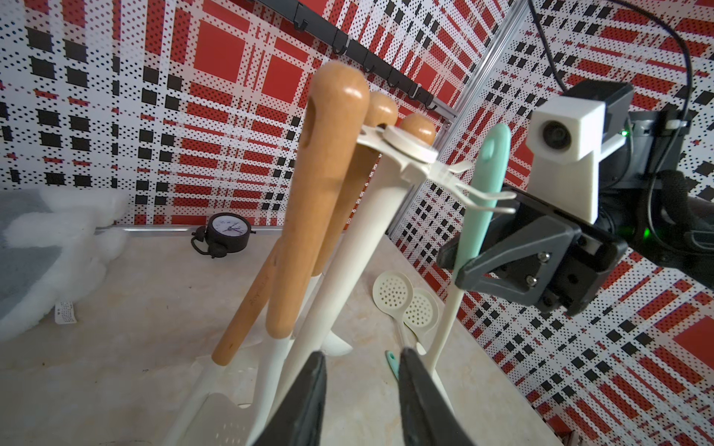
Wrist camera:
The photo places point column 619, row 317 at a depth of 56.3 cm.
Between point column 296, row 132 and point column 304, row 397, the one more in the foreground is point column 304, row 397.
Looking through the camera, point column 536, row 393 is about 67.2 cm away.
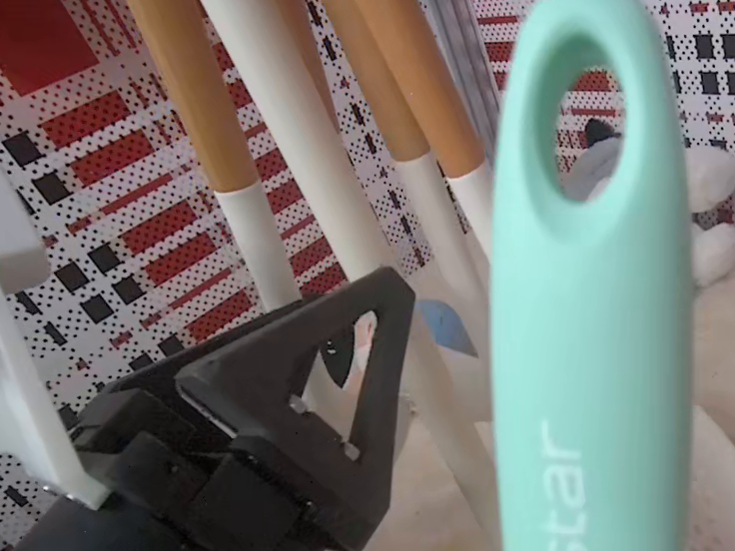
The photo places point column 630, row 58 at a depth of 6.5 cm.
Between point column 505, row 252 and point column 341, row 332, the one more in the foreground is point column 505, row 252.
Looking through the camera, point column 525, row 547 is about 7.2 cm away.
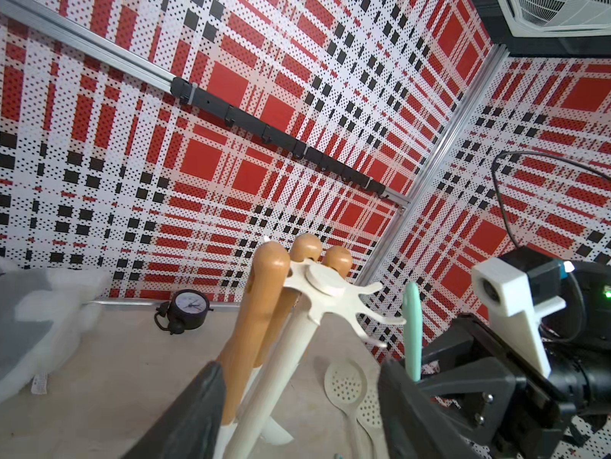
The photo places point column 320, row 221 at a depth of 78.6 cm.
Between point column 160, row 428 and point column 222, row 179, the one more in the foreground is point column 160, row 428.
Looking through the camera, point column 264, row 195 is about 65.4 cm away.
